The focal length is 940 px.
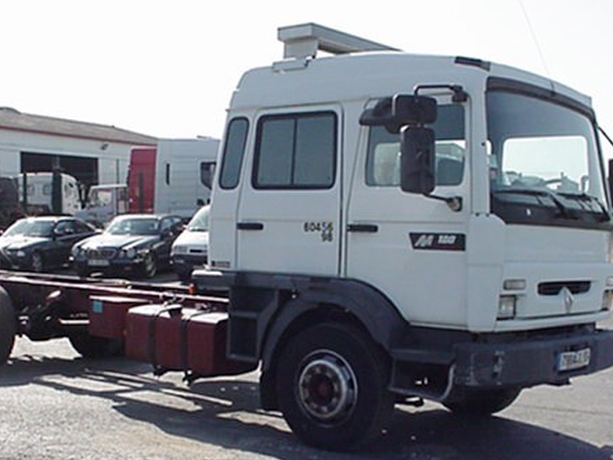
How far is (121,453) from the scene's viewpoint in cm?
678

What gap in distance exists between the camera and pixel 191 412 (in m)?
8.36

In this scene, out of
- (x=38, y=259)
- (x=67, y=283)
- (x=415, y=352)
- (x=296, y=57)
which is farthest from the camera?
(x=38, y=259)

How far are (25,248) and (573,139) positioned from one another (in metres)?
19.0

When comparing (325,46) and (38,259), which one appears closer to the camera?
(325,46)

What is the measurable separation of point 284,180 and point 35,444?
279 centimetres

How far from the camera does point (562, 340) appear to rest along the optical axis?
6.77 meters

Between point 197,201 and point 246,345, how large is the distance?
20.5 m

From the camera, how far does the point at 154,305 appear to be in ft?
29.4

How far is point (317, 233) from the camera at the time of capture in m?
7.15

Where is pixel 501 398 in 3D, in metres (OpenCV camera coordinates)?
(1.71, 1.48, 8.27)

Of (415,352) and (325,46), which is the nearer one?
(415,352)

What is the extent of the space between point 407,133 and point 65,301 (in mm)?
5503

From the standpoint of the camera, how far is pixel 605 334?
7320 mm

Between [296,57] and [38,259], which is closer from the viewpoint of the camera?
[296,57]

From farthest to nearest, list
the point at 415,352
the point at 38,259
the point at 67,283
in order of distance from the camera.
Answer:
the point at 38,259 > the point at 67,283 > the point at 415,352

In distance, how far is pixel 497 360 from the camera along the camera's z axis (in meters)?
6.24

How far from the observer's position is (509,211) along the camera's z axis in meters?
6.40

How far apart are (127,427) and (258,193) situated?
2.21 m

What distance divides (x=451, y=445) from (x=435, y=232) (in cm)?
193

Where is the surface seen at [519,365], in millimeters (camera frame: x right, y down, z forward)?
(1434, 909, 6345)

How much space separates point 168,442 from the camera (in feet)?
23.5

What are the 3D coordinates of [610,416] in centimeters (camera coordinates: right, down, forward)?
(274, 168, 851)
